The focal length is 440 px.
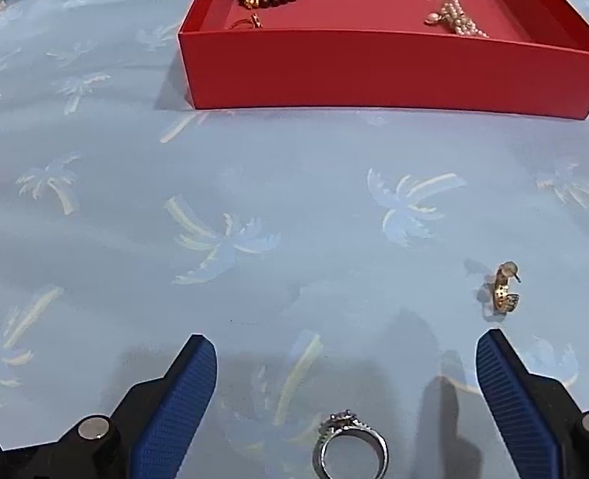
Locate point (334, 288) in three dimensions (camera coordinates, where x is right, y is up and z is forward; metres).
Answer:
(0.014, -0.017, 0.155)

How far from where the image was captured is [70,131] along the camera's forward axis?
0.225 metres

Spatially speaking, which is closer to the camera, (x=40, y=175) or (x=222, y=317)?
(x=222, y=317)

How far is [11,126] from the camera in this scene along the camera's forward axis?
0.233 metres

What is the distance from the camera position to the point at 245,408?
5.01 inches

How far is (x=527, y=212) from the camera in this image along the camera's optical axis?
17.6 centimetres

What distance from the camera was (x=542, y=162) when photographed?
0.198m

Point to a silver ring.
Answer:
(352, 451)

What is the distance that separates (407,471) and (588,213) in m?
0.146

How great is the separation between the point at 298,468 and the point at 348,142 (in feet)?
0.490

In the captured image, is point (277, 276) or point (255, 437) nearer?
point (255, 437)

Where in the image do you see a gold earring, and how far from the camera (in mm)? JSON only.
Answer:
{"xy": [504, 288], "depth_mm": 147}

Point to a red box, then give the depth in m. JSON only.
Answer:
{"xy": [393, 77], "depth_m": 0.211}

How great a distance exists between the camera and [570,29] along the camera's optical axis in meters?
0.224

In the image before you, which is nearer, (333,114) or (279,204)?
(279,204)

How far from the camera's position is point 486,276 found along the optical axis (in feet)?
0.510

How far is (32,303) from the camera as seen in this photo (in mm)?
152

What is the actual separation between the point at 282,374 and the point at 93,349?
0.067 m

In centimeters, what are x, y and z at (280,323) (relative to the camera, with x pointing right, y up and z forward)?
(-0.5, -2.8, 14.7)

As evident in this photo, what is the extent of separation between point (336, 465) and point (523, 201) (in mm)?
140
